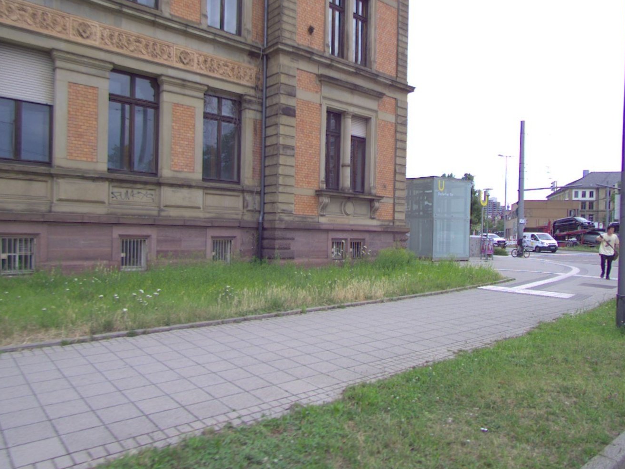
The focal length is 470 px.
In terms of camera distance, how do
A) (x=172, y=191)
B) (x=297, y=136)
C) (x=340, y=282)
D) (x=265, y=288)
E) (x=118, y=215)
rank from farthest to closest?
1. (x=297, y=136)
2. (x=172, y=191)
3. (x=118, y=215)
4. (x=340, y=282)
5. (x=265, y=288)

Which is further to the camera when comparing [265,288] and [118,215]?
[118,215]

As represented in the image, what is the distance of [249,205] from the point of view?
1416 cm

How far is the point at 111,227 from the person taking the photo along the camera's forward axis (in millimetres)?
11527

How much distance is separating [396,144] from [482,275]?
6.31 meters

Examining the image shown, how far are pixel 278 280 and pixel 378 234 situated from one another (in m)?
7.29

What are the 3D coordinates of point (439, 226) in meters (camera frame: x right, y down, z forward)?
(6.43, -0.38, 24.16)

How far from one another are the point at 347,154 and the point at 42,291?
10.4m

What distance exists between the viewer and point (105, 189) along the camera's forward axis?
449 inches

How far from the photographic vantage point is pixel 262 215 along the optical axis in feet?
47.2

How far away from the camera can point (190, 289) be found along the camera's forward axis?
26.7 feet

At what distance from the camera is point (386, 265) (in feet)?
40.6

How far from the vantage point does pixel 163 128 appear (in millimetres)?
12446

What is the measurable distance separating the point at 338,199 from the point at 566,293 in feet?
23.5

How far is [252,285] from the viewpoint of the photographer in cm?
917

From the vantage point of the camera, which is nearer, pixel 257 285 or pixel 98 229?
pixel 257 285

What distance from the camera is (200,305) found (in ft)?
23.1

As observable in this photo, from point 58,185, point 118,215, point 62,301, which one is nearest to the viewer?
point 62,301

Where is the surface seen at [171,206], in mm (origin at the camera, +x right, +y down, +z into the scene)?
(-3801, -733, 12570)

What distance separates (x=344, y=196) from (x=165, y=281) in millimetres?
7962

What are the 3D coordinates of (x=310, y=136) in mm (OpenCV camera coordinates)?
(-68, -2952, 14775)

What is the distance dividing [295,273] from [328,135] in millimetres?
5883

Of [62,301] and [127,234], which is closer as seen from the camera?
[62,301]
